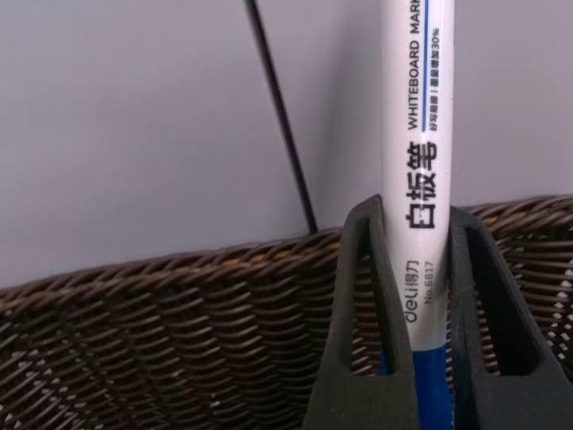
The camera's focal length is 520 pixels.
Input: How far back from the lens is point column 237, row 403? Tell me briefly.
Output: 9.8 inches.
Input: How far off is point column 203, row 151 from whoever took this picture? Tell me briefly.
Output: I'd estimate 7.7 inches.
Input: For this image, determine the depth of point column 186, row 225. Tell me briefly.
Output: It's 8.6 inches away.
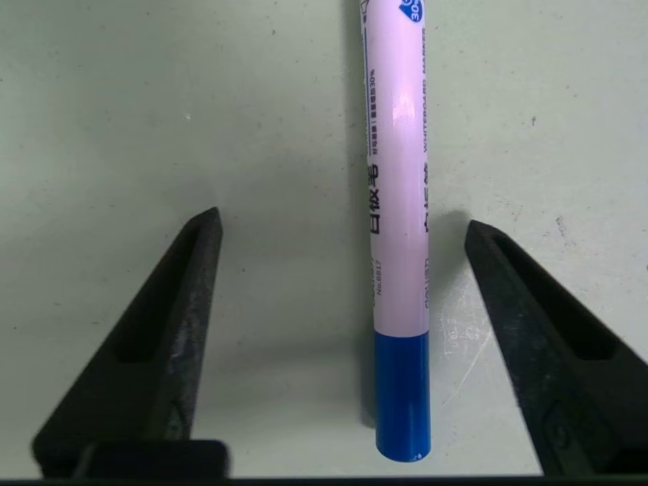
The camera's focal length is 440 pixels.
Input: How far back from the lens is point column 53, row 260? Tell me briefly.
Output: 4.5 inches.
Input: How far off is point column 210, row 264 from whoever took this picture? Tell me briefly.
Output: I'd estimate 4.1 inches.
Input: For this image, determine the depth of point column 511, row 356. Tell me briefly.
Output: It's 3.8 inches away.
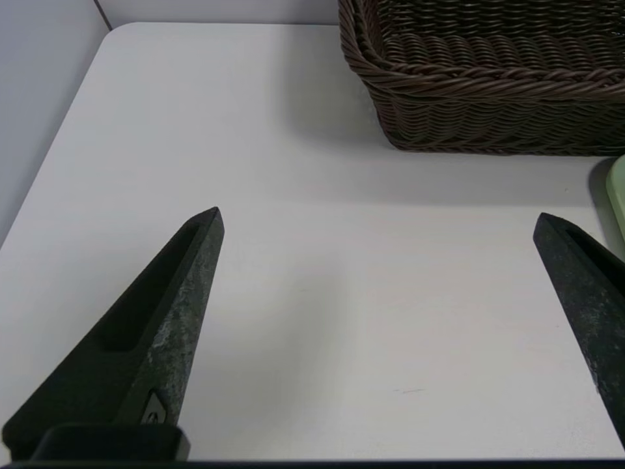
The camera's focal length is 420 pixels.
Input: How far back from the lens is point column 8, row 43? Tell me briefly.
Output: 12.4 inches.
Input: How far off is point column 596, row 42 from whoever took this picture? Tell me briefly.
Output: I'd estimate 14.1 inches.
Input: For this image, determine the depth of point column 624, row 336. Tell me briefly.
Output: It's 3.1 inches away.
